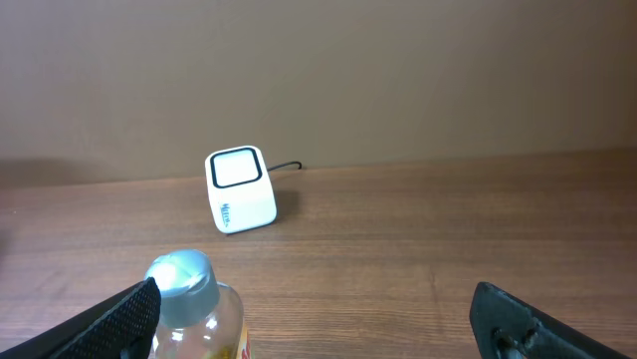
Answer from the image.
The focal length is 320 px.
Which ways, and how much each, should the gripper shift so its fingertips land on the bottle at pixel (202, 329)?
5.5 centimetres left, 5.9 centimetres down, 3.9 centimetres forward
